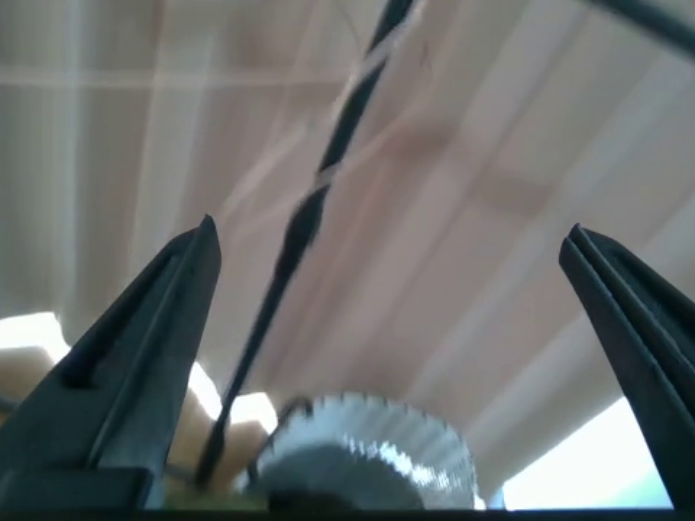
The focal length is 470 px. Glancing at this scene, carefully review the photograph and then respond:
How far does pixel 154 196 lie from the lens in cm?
91.1

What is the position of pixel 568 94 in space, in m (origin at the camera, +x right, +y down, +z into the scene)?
(0.354, -0.265, 0.738)

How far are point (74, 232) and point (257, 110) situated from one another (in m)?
0.510

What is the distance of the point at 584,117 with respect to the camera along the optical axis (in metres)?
0.758

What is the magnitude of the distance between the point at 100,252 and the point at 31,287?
22.9cm

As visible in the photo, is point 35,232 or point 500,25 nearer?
point 500,25

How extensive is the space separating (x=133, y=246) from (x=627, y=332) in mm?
1007

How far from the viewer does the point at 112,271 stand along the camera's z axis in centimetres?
105.0

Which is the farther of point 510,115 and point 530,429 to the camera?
point 530,429

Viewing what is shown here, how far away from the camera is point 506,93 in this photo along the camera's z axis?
0.744 m

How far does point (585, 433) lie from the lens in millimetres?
1002

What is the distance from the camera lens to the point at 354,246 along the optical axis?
0.965 m

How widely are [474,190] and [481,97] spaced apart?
0.571ft

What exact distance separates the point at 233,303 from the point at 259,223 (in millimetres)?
245

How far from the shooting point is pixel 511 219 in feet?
2.855

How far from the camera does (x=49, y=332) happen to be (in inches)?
44.45

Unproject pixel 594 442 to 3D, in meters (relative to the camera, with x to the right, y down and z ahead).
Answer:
(0.537, 0.395, 0.999)

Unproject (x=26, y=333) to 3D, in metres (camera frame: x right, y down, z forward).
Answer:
(-0.750, 0.171, 1.107)

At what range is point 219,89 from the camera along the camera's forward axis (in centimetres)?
76.3

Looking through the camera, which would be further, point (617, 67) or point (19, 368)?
point (19, 368)

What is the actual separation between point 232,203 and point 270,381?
1.737 feet
